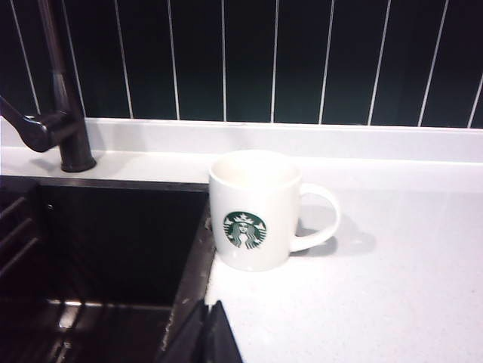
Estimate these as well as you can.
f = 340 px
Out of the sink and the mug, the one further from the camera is the sink.
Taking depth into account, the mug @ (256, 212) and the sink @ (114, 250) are 11.6 inches apart.
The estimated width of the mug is 4.5 inches.
